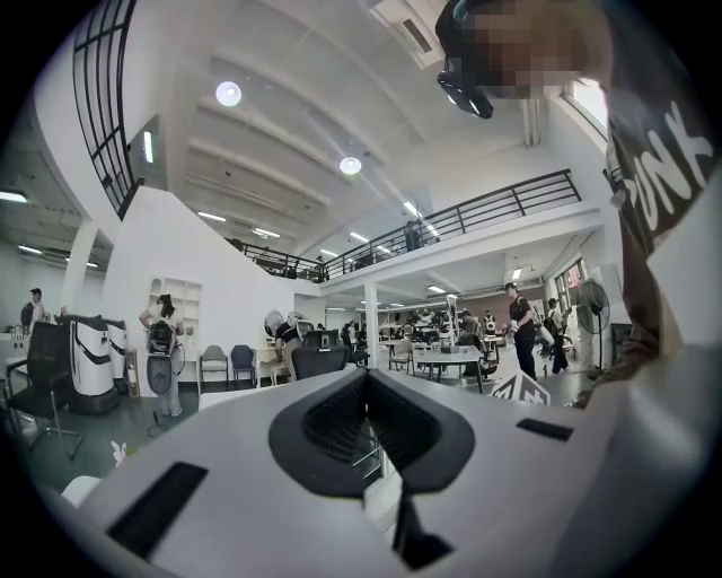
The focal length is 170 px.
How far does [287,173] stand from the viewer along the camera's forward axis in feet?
14.249

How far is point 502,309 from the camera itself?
4813 millimetres

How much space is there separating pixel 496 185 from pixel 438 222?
163.4cm

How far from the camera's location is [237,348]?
2.699 metres

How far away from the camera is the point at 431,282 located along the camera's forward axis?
5061 mm

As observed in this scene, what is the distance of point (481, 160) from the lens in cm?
319.9

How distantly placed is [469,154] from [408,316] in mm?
4556

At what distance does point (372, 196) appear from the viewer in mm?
5080

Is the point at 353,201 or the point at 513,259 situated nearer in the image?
the point at 513,259

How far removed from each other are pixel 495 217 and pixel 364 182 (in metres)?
3.728

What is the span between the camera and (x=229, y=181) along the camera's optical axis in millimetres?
3997

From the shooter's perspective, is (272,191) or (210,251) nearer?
(210,251)

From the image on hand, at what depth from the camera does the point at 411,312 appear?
12.948ft

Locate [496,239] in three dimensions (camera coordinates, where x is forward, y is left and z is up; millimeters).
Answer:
(2545, -2418, 865)

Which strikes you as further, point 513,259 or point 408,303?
point 408,303

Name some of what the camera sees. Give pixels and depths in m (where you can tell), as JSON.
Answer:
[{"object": "black railing", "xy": [496, 209], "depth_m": 2.776}, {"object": "floor fan", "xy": [592, 308]}]

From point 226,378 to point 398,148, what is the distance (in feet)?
21.463

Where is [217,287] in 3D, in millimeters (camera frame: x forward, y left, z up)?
(2606, 2703, 9)
